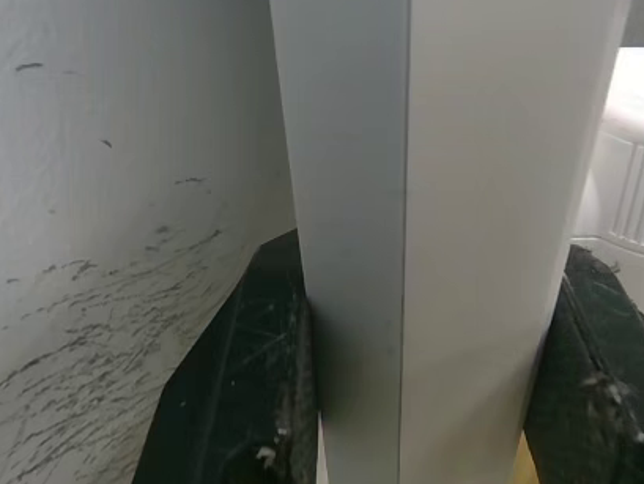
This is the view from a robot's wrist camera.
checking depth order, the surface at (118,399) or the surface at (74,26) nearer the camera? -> the surface at (74,26)
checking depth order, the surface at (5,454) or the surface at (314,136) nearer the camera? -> the surface at (314,136)
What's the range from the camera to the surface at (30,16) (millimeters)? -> 70 millimetres
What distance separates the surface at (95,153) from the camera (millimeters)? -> 82 millimetres
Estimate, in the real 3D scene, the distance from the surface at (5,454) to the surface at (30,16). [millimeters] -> 59 millimetres
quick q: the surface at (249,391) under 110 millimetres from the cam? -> yes
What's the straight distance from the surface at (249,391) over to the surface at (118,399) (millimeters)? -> 49 millimetres
